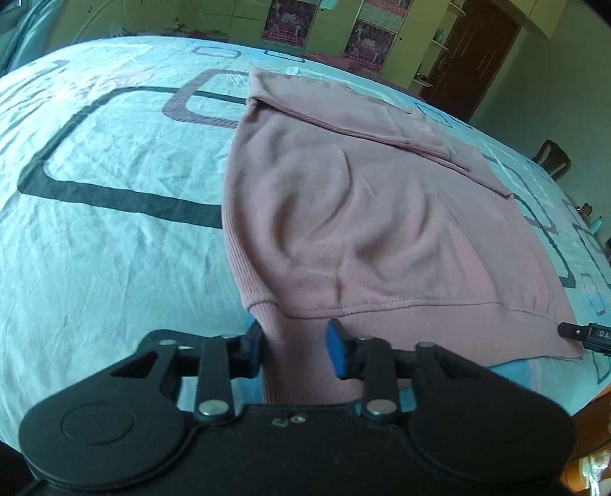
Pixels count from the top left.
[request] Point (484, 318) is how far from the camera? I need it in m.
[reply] 0.201 meters.
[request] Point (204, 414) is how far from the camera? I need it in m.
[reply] 0.056 meters.
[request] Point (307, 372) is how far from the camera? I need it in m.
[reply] 0.136 meters.
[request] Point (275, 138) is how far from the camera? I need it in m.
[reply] 0.277 meters.
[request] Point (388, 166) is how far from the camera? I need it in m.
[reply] 0.321 meters.
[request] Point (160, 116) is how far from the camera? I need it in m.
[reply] 0.260 meters.
